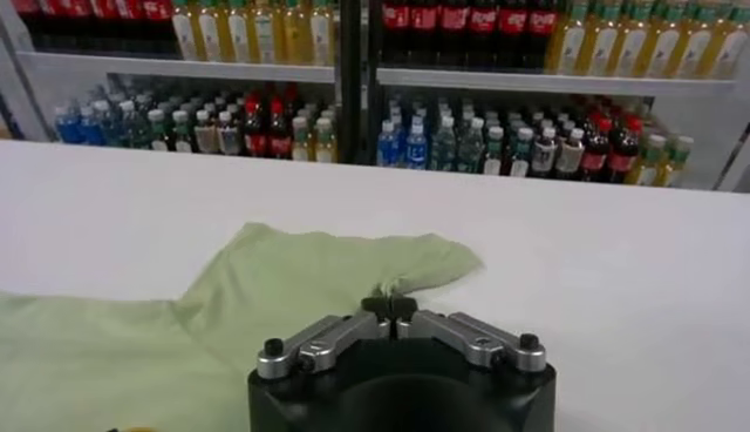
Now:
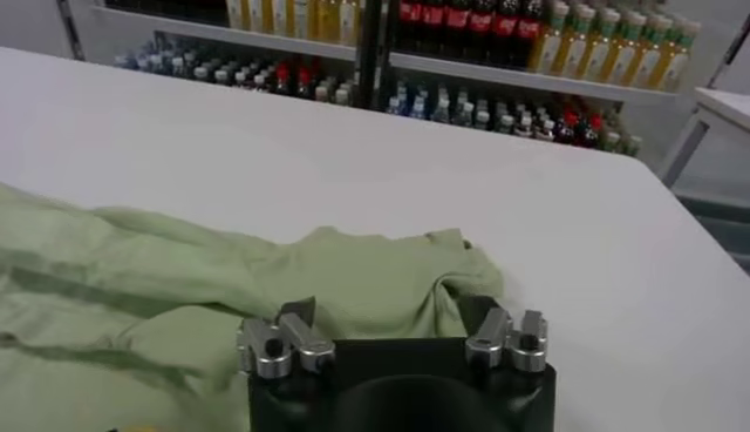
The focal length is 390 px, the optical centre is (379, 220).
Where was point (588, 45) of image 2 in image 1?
[620, 33]
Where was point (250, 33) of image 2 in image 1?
[209, 63]
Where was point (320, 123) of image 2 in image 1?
[269, 206]
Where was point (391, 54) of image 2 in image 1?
[378, 70]
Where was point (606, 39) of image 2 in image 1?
[641, 24]
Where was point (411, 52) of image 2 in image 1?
[402, 65]
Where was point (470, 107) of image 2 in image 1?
[479, 123]
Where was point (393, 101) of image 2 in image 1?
[386, 126]
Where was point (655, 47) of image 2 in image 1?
[704, 27]
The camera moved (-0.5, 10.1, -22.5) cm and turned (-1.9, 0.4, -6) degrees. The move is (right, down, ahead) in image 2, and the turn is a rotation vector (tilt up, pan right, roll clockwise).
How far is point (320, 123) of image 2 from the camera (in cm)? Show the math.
Same point in image 1: (269, 206)
Lens distortion: small
Without the rotation = (269, 206) rotated by (1.9, -0.4, 6) degrees = (269, 181)
Shift in y = 181 - 123 = 58 px
Pixels from centre = 181 - 220 = -39 px
Depth = (focal length * move down - pixels from centre * move ahead) / shift = (390 * 10.1 - (-39) * (-22.5)) / 58 = (3939 - 877.5) / 58 = 3061.5 / 58 = 52.8 cm
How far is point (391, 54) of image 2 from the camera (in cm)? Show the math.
Same point in image 1: (378, 70)
Lens distortion: small
Without the rotation = (378, 70) rotated by (1.9, -0.4, 6) degrees = (392, 56)
Shift in y = 56 - 54 = 2 px, too small to triangulate
Estimated depth ≈ 118.6 cm
